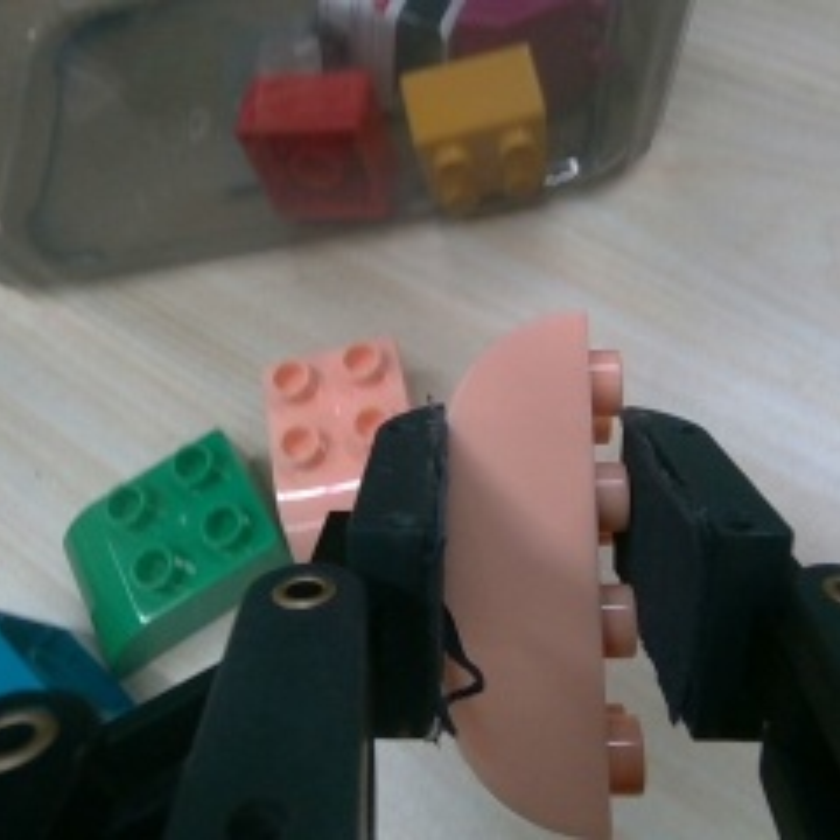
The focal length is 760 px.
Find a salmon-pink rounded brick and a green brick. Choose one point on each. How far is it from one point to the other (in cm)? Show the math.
Salmon-pink rounded brick: at (337, 390), depth ≈ 16.8 cm
Green brick: at (173, 540), depth ≈ 15.8 cm
Offset across the image ≈ 4.6 cm
Depth offset = 16.8 − 15.8 = 1.0 cm
Total distance = √(offset across the image² + depth offset²) = √(4.6² + 1.0²) = 4.7 cm
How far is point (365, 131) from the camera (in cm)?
17.1
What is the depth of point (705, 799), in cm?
14.5
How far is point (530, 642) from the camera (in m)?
0.09
